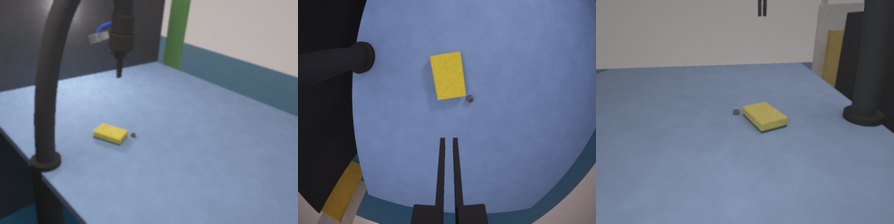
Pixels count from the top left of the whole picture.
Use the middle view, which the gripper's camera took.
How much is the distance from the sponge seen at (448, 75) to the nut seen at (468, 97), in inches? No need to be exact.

3 inches

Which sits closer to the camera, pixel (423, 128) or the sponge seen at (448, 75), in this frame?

The sponge seen at (448, 75)

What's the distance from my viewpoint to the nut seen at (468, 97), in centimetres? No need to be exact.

35 centimetres

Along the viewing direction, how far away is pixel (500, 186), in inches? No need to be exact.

21 inches

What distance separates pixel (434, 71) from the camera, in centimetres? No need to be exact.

31 centimetres

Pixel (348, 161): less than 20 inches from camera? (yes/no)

No

